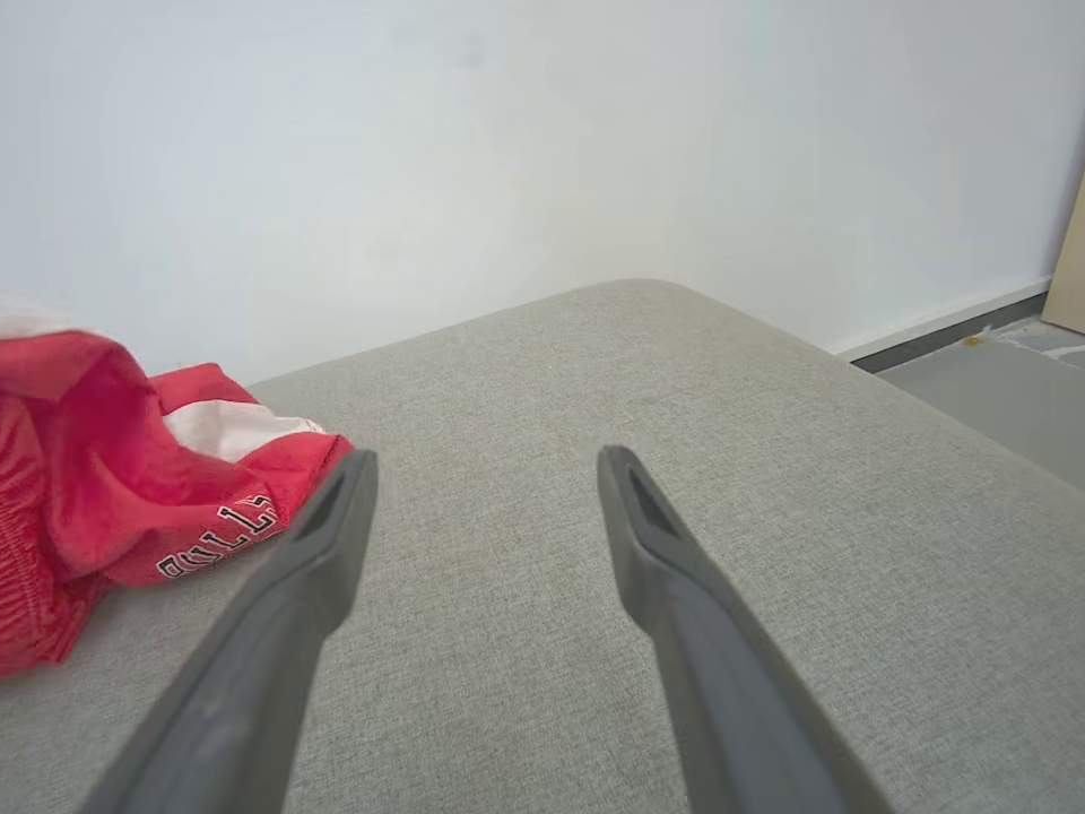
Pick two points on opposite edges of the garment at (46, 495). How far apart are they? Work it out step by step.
Actual size: about 13.9 cm
Edge pixels: (22, 668), (71, 326)
Size in the image = sqrt((71 - 22)^2 + (668 - 326)^2) = 345 px
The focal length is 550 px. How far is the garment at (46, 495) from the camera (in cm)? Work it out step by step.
Depth = focal length * actual size / size in the image = 550 * 13.9 / 345 = 22.2 cm
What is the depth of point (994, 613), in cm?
19.0
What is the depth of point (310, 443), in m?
0.286
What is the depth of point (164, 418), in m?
0.246
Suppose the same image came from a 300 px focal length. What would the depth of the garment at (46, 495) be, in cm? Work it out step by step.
Depth = focal length * actual size / size in the image = 300 * 13.9 / 345 = 12.1 cm
